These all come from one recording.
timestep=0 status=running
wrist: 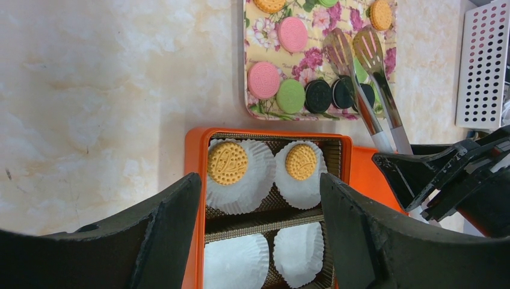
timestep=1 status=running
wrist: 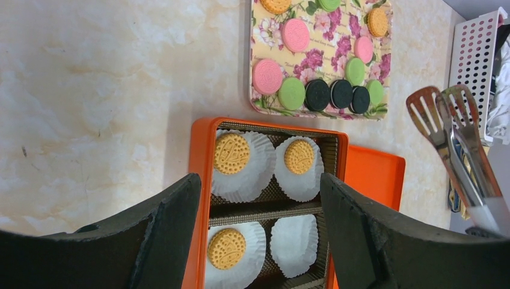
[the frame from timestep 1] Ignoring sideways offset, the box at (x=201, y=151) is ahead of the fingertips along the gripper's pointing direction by 83 mm.
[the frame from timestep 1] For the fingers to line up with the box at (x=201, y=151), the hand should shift 59 mm to the left.
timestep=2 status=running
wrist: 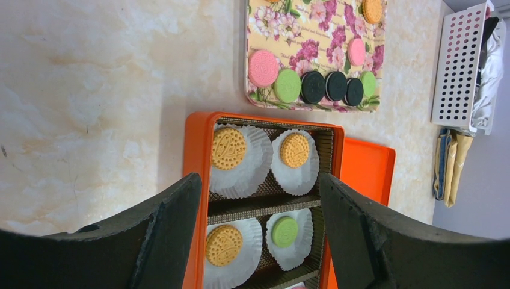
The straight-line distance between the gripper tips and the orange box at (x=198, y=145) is 119 mm.
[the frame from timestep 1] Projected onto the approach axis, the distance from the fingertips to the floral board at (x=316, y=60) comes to 260 mm.
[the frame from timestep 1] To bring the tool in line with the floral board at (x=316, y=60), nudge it right.
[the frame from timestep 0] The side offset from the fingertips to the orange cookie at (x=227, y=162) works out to 36 mm to the left.
